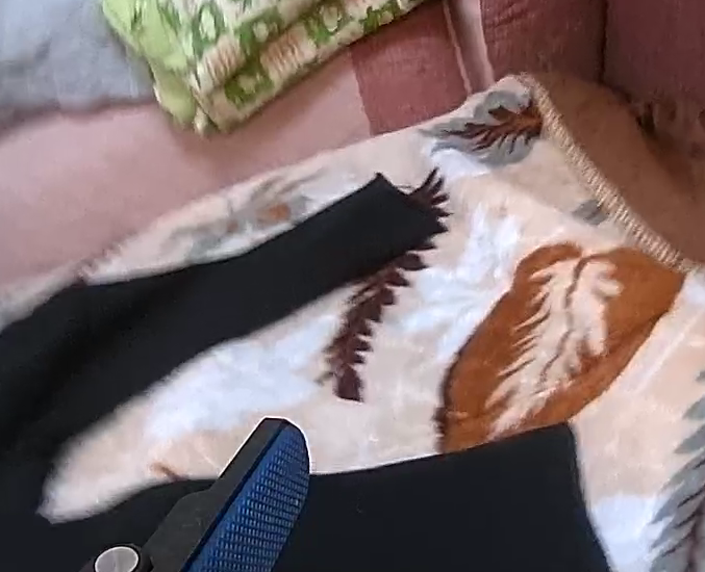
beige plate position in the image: not in frame
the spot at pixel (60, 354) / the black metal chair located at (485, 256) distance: not in the image
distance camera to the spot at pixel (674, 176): 41 centimeters
